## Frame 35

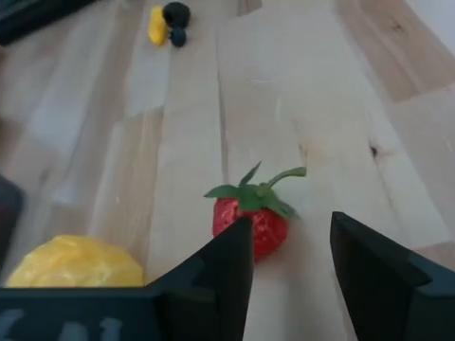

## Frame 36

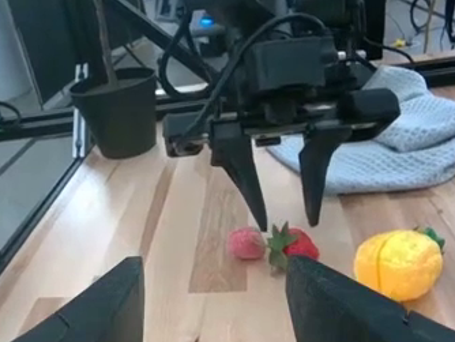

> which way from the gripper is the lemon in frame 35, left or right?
left
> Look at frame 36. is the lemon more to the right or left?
right
